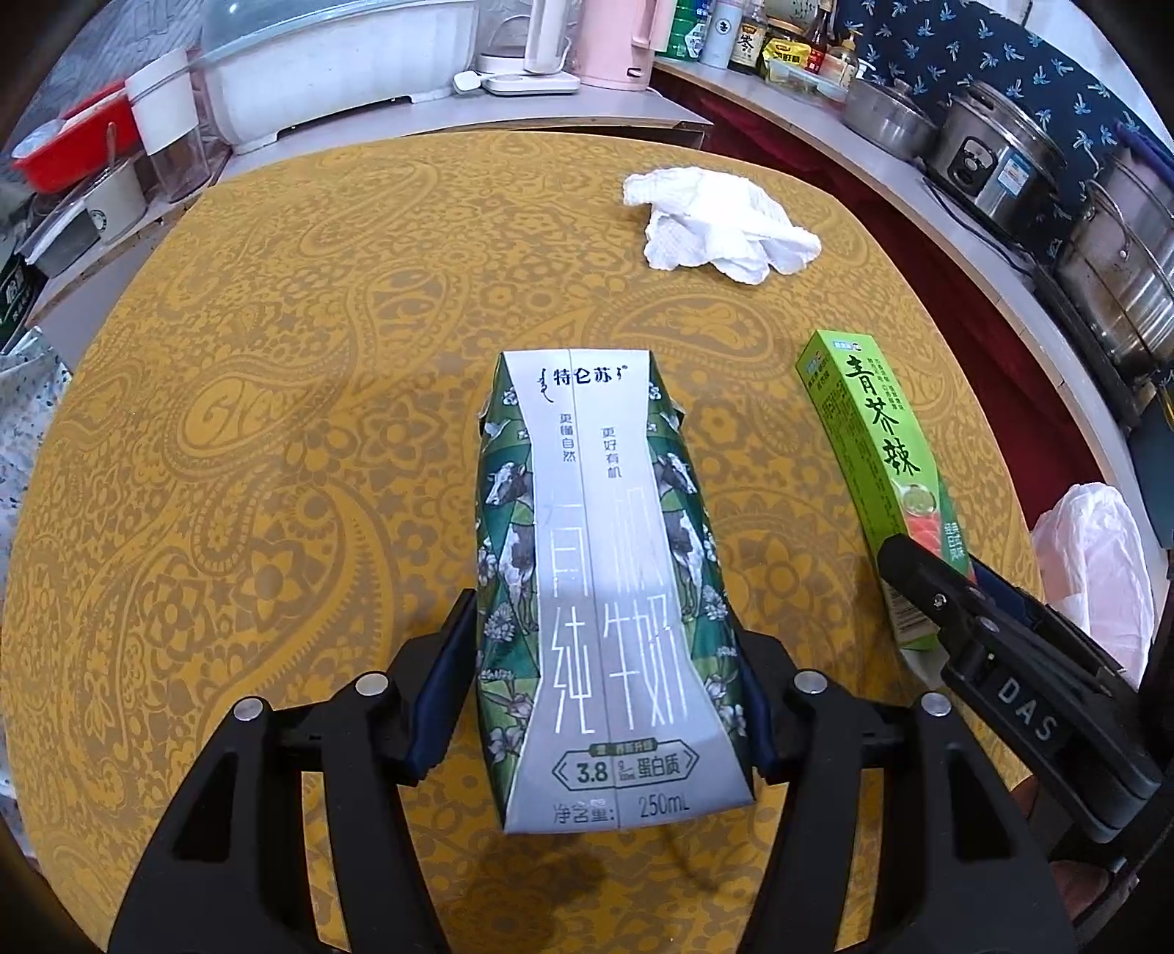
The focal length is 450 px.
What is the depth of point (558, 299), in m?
0.210
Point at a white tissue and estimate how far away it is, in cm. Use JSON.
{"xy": [706, 216], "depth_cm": 23.1}
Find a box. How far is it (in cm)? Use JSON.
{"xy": [609, 680], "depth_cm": 7.7}
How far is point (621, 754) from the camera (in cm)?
7.0
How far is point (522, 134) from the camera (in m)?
0.322
